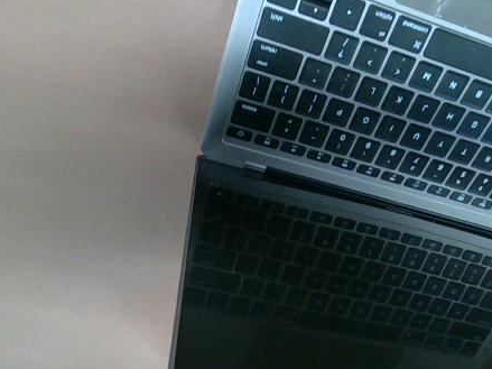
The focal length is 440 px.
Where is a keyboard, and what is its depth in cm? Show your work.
Pixel: (356, 88)
Endpoints: (401, 185), (445, 30)
Size in pixels = sqrt((445 - 401)^2 + (185 - 30)^2) = 161 px
Real size ≈ 10.2 cm
Depth = focal length * real size / size in pixels = 440 * 10.2 / 161 = 27.9 cm
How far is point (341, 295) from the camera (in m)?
0.211
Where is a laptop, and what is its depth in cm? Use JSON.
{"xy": [379, 289], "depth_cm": 22.5}
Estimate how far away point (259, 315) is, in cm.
18.2
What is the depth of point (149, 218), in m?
0.328
